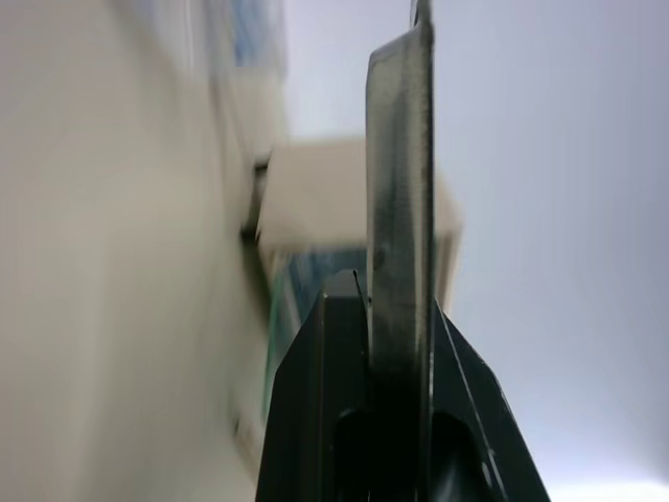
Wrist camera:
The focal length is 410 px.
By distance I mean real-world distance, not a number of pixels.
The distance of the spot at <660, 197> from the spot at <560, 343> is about 31.5 centimeters.
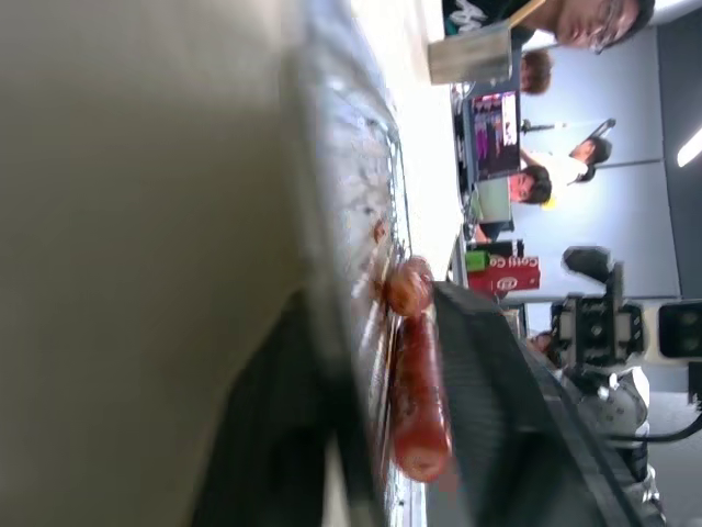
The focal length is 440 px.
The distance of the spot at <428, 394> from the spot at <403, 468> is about 1.5 centimeters.
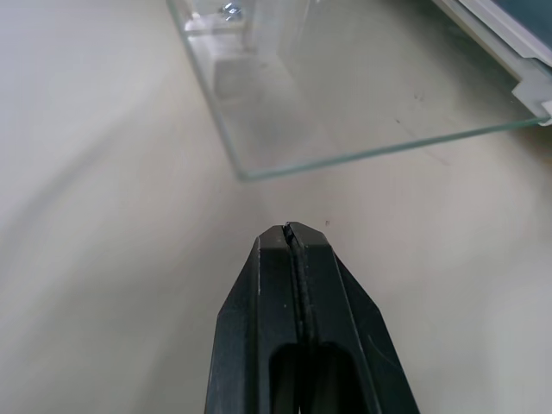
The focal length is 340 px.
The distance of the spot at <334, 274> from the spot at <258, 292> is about 1.6 centimeters.
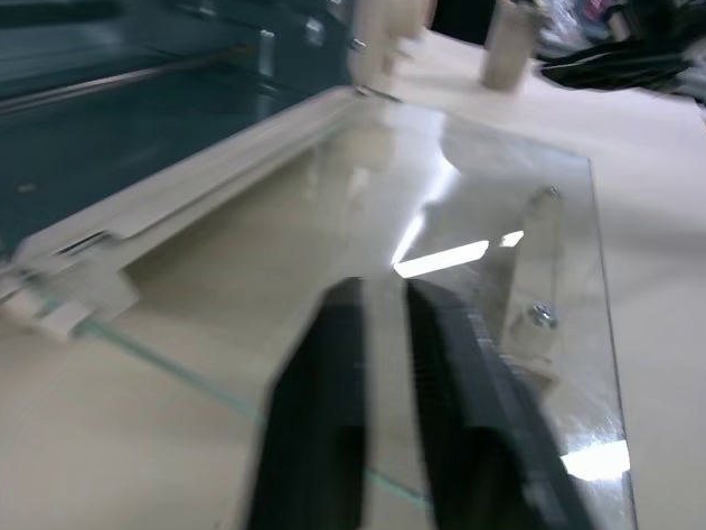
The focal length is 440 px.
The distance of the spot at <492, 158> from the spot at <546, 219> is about 8.3 centimeters.
